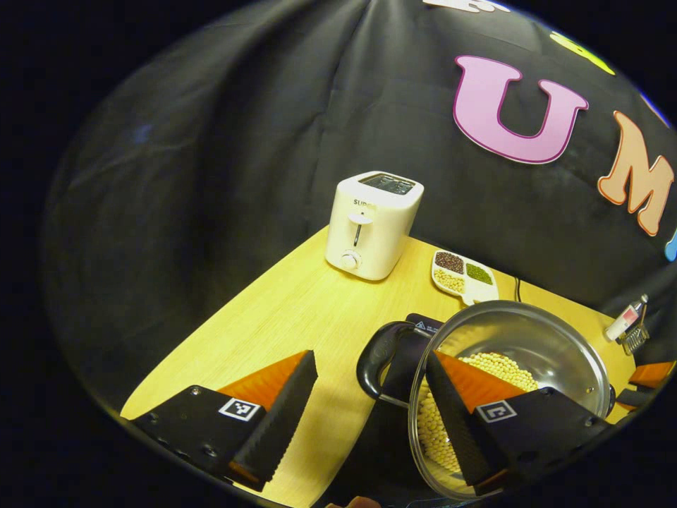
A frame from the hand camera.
From the viewpoint, the white toaster @ (373, 225) is farther than the black induction cooktop @ (408, 348) by approximately 4.4in.
The range from the camera to the steel pot @ (521, 338) is 6.9in.
A string stretched from the spot at pixel (441, 324) to the steel pot @ (521, 338) would measure 4.2in.
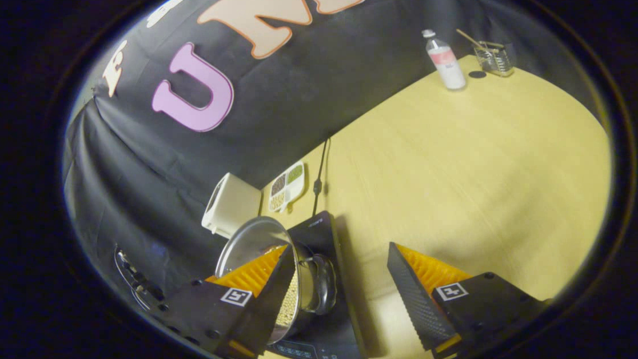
From the viewpoint, the spot at pixel (363, 212) is farther than the wooden table @ (457, 164) by approximately 3.5in.
The range from the camera to the bottle @ (446, 62) is 9.9in.
A string stretched from the bottle @ (446, 62) to the wooden table @ (457, 164) would measure 11.1in.
